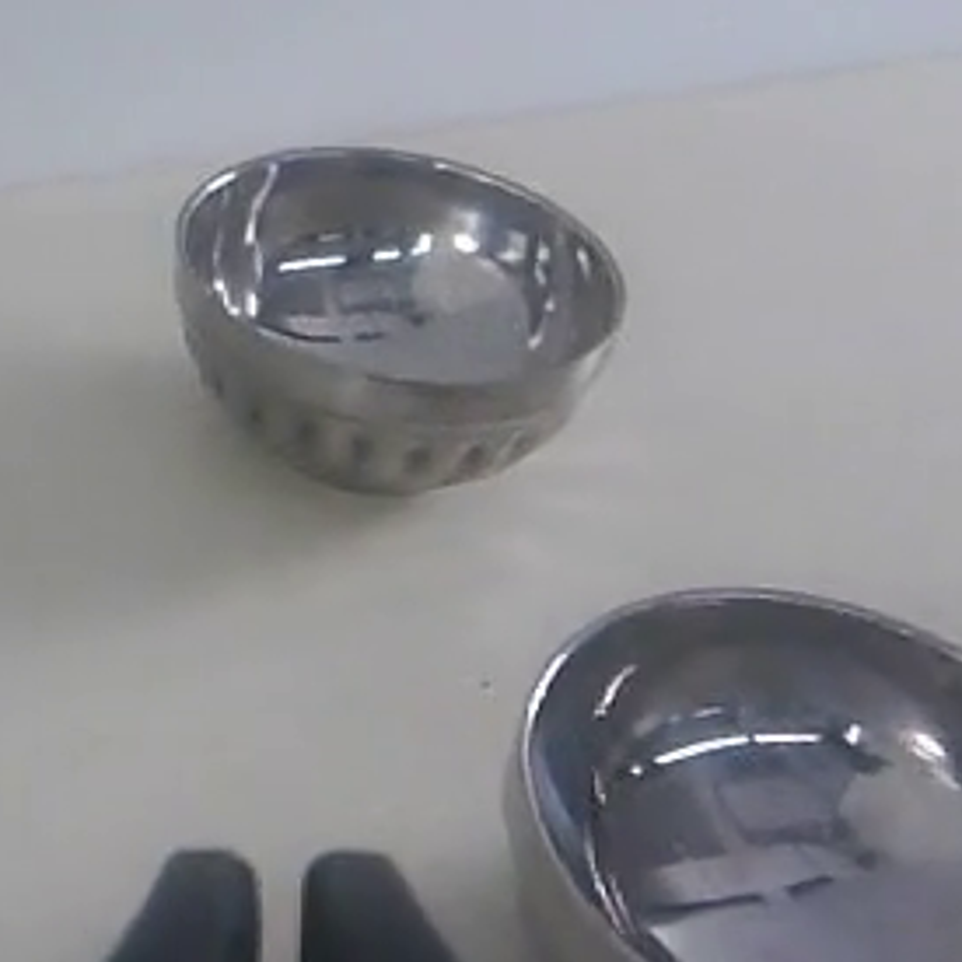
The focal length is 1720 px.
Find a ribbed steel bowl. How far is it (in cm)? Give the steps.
Pixel: (397, 313)
Endpoints: (180, 321), (620, 321)
Size in the image = 620 - 180 = 440 px
Physical size ≈ 13.8 cm
Depth = focal length * physical size / size in the image = 1720 * 13.8 / 440 = 53.9 cm
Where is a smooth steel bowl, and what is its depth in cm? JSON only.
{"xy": [841, 855], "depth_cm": 42.0}
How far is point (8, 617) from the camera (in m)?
0.489
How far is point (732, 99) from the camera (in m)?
0.811
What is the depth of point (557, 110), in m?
0.781
